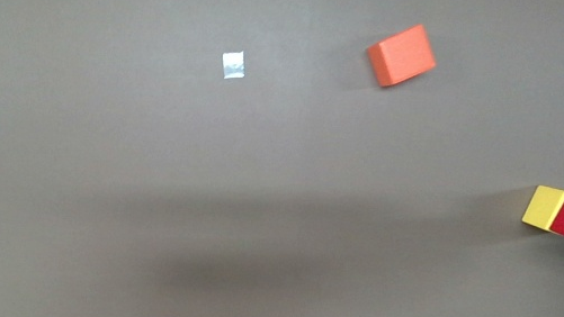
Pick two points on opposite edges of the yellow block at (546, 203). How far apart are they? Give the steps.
True size ~ 4.9 cm
Opposite edges: (535, 226), (553, 189)
Size in the image = sqrt((553 - 535)**2 + (226 - 189)**2) = 41 px
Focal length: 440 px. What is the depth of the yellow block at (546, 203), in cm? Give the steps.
Depth = focal length * true size / size in the image = 440 * 4.9 / 41 = 52.6 cm
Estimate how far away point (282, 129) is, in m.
0.549
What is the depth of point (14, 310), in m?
0.626
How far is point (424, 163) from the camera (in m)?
0.548
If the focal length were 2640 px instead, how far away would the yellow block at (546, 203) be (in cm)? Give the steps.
Depth = focal length * true size / size in the image = 2640 * 4.9 / 41 = 315.5 cm
